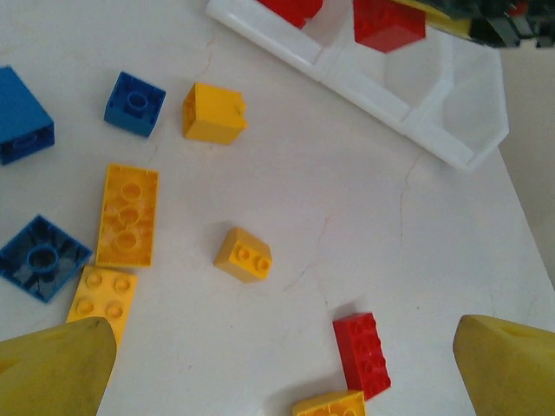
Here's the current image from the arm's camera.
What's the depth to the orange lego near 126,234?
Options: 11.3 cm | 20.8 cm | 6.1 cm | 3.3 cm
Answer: 20.8 cm
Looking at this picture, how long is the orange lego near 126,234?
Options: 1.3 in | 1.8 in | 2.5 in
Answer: 2.5 in
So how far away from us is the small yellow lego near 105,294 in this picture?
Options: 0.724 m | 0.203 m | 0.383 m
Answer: 0.203 m
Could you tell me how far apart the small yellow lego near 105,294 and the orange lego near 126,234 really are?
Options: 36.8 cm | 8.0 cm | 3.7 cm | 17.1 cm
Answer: 3.7 cm
